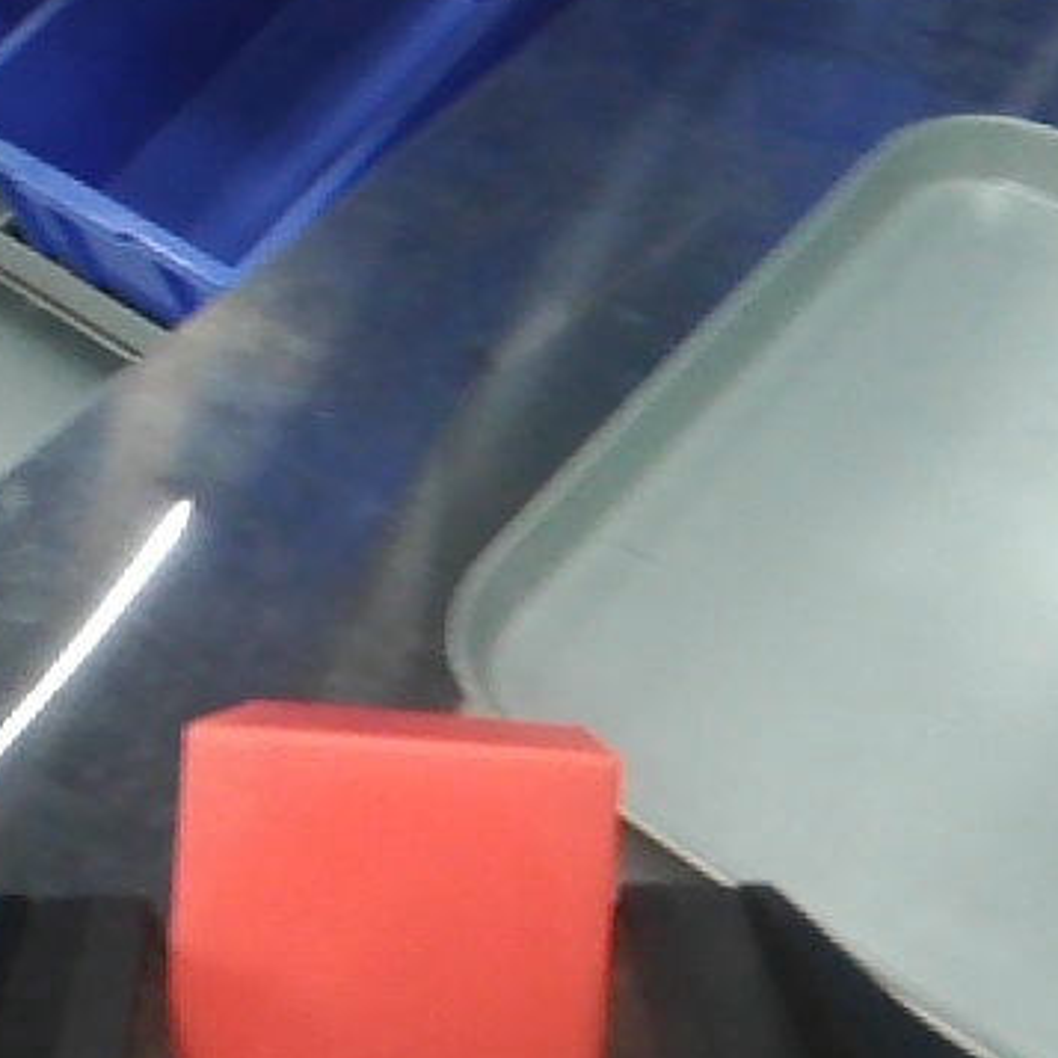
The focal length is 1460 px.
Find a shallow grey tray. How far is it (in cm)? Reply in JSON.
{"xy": [932, 585], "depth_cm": 34.0}
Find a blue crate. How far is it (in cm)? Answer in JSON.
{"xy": [208, 81], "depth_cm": 124.7}
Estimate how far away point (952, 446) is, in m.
0.36
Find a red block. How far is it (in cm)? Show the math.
Pixel: (392, 902)
Edges: (173, 929), (604, 963)
Apparent size = sqrt((604 - 173)**2 + (963 - 929)**2) = 432 px
True size ~ 3.2 cm
Distance = focal length * true size / apparent size = 1460 * 3.2 / 432 = 10.8 cm
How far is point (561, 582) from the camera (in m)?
0.35
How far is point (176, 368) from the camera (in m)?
0.42
